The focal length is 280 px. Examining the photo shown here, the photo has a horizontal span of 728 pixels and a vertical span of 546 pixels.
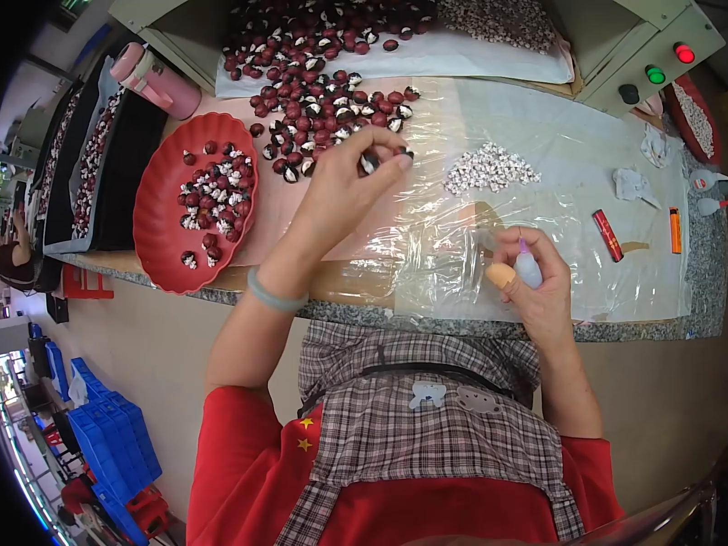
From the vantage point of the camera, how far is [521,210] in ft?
0.958

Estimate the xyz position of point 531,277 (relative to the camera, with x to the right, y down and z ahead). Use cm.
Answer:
(14.9, 0.4, 21.8)

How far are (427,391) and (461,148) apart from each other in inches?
10.79

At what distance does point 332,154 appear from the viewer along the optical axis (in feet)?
0.729

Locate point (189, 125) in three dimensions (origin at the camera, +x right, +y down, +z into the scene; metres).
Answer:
(-0.272, -0.219, 0.320)

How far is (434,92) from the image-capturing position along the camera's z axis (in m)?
0.304

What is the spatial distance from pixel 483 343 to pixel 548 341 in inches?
7.34

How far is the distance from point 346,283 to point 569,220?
0.294 m

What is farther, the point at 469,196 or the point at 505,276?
the point at 469,196

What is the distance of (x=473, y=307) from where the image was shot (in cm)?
30.6

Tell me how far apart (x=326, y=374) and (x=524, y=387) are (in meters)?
0.330

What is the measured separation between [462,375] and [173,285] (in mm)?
432

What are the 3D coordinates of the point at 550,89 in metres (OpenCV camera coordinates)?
(0.258, -0.267, 0.268)

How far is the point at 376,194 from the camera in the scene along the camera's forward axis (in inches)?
9.07

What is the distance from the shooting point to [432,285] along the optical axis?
1.020 ft

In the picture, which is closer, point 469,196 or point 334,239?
point 334,239

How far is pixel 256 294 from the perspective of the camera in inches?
10.02

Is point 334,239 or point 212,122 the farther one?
point 212,122

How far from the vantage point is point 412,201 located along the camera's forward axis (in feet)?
1.016

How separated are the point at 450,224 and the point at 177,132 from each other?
42.2 centimetres

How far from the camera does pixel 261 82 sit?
33.1 centimetres
